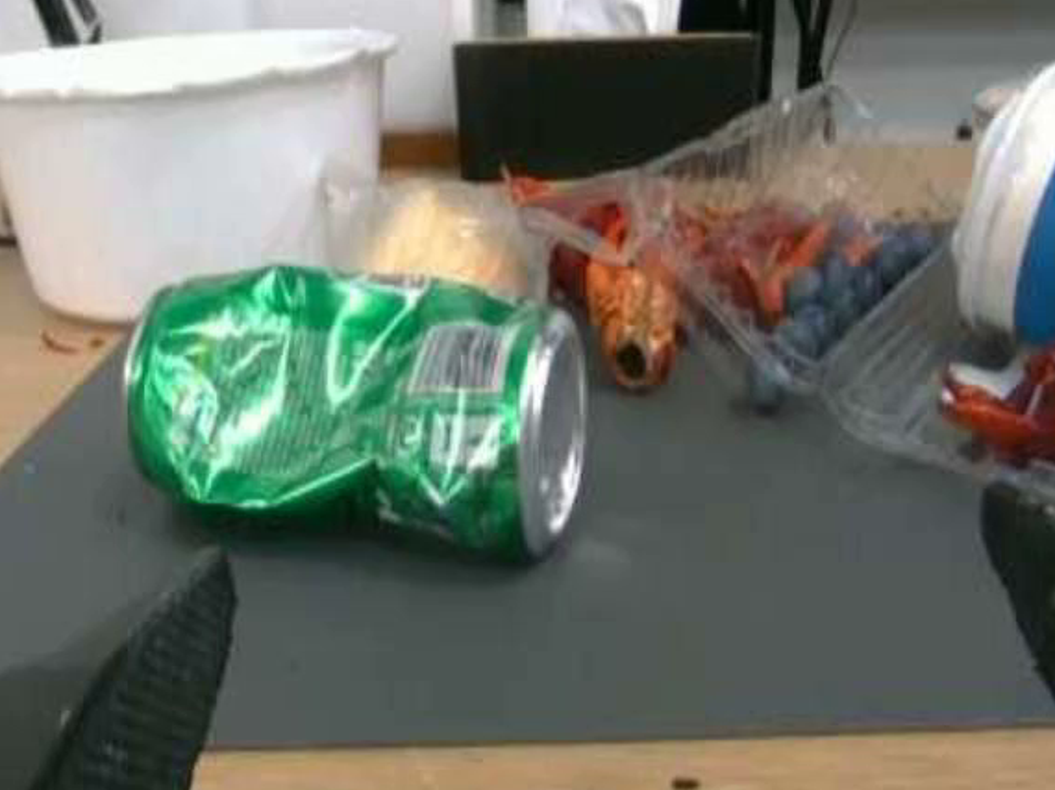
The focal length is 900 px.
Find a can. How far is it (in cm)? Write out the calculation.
Location: (361, 406)
Opposite edges: (127, 365), (585, 437)
Span in pixels = sqrt((585 - 127)**2 + (437 - 365)**2) = 464 px
True span ~ 14.5 cm
Distance from the camera = focal length * true span / span in pixels = 900 * 14.5 / 464 = 28.1 cm
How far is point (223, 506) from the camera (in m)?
0.28
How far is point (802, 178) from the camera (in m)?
0.46
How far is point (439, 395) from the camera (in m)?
0.26
